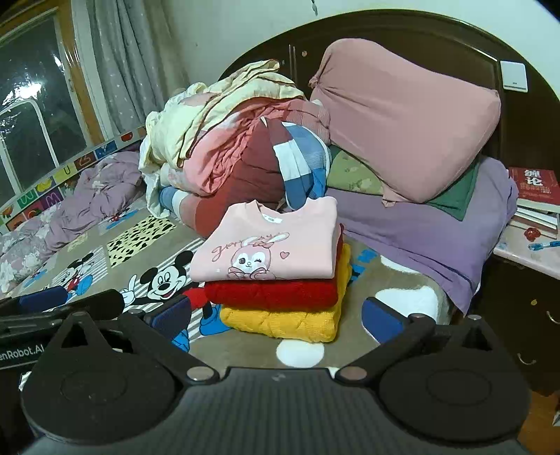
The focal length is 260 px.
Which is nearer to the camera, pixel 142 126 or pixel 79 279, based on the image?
pixel 79 279

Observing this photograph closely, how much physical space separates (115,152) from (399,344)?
6.191 feet

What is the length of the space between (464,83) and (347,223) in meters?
0.435

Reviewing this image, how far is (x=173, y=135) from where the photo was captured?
61.0 cm

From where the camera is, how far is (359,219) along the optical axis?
0.547m

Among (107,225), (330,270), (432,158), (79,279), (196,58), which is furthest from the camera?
(196,58)

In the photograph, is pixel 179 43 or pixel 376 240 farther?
pixel 179 43

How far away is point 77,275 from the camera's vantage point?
28.90 inches

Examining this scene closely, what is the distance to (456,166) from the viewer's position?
419 mm

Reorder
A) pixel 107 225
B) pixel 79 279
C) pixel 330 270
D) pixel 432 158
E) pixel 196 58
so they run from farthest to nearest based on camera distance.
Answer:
pixel 196 58, pixel 107 225, pixel 79 279, pixel 432 158, pixel 330 270

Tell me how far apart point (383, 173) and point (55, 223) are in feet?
5.403

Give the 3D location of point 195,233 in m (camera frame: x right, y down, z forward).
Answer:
(-0.228, -0.008, 0.705)

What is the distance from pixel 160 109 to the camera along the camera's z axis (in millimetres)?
1567

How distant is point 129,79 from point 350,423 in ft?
6.478

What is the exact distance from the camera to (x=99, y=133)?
55.00 inches

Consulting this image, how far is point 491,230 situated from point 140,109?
76.51 inches

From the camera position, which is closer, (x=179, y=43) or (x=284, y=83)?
(x=284, y=83)

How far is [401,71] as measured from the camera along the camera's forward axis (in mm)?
486

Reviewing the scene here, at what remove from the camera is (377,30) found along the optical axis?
54.3 centimetres

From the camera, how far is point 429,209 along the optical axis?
1.523 ft

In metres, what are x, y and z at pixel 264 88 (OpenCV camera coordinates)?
(-0.036, -0.425, 0.665)

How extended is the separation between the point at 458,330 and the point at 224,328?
367 millimetres

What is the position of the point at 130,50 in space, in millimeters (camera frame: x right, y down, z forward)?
(-1008, -1278, 1248)
